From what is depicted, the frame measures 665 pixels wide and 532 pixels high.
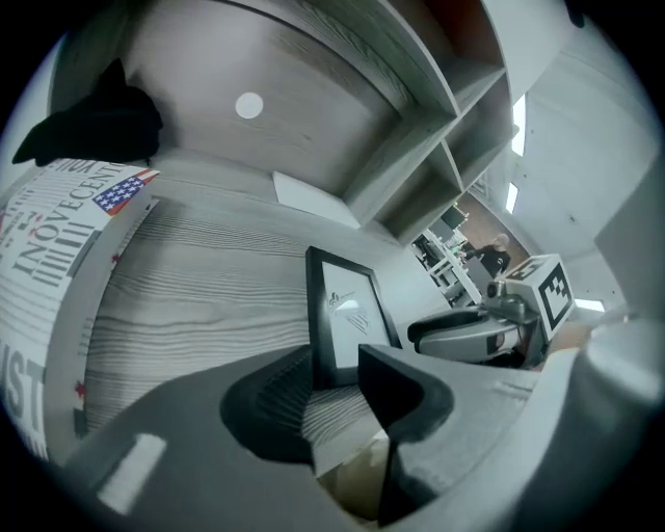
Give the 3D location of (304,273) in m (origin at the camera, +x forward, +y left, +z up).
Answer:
(0.173, 0.033, -0.007)

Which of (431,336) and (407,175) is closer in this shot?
(431,336)

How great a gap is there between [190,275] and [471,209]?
569.8 centimetres

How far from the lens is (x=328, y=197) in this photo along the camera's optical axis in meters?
0.369

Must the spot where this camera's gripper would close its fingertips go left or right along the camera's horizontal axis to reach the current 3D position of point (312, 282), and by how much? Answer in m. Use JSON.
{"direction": "left", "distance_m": 0.030}

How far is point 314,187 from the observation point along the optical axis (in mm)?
354

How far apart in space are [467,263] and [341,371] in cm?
242.3

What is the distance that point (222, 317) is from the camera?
0.096 meters

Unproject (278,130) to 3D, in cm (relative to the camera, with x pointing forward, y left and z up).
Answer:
(23.8, 10.8, 26.9)

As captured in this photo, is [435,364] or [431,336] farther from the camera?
[431,336]

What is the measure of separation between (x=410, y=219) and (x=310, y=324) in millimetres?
530

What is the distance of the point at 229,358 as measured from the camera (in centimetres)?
8.2

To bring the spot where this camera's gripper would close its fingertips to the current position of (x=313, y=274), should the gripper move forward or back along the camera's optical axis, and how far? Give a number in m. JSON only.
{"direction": "forward", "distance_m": 0.056}

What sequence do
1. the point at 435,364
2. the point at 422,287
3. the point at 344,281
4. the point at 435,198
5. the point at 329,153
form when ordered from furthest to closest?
the point at 435,198
the point at 422,287
the point at 329,153
the point at 344,281
the point at 435,364

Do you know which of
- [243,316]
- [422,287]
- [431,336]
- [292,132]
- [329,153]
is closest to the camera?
[243,316]

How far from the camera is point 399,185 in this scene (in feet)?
0.973

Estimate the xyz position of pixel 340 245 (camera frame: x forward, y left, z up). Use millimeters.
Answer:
(261, -10, 36)

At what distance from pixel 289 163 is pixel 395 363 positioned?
1.260 ft

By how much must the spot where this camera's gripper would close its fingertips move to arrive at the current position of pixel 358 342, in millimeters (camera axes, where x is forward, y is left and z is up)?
(34, -16, -21)

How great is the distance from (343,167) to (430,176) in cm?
32.8

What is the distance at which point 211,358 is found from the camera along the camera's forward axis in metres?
0.075

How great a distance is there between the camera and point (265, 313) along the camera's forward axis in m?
0.118

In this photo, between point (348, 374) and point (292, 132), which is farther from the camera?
point (292, 132)

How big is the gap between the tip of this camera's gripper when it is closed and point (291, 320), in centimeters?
4.8

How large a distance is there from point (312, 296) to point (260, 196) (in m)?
0.183

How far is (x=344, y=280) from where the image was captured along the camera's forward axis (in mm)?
194

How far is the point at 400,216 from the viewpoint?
1.782ft
